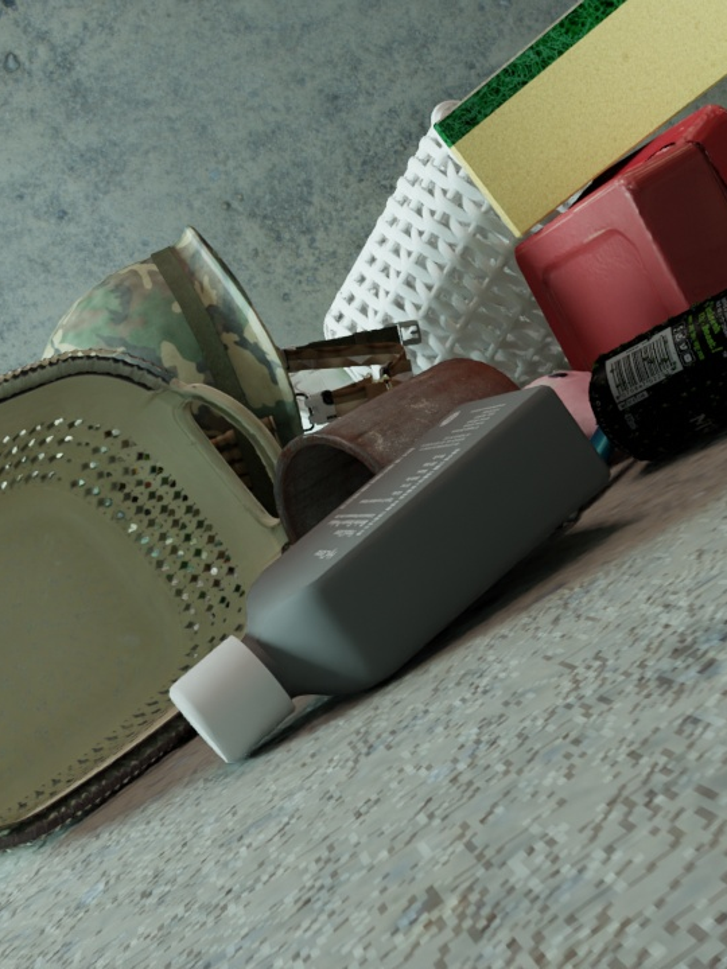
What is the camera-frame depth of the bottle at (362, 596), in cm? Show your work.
Opposite edges: (198, 732), (575, 419)
True span parallel to the image plane ≈ 18.6 cm
Span in the image = √((575 - 198)² + (732 - 419)²) = 490 px
Focal length ≈ 1240 px
Depth = focal length · true span / span in the image = 1240 · 18.6 / 490 = 47.1 cm
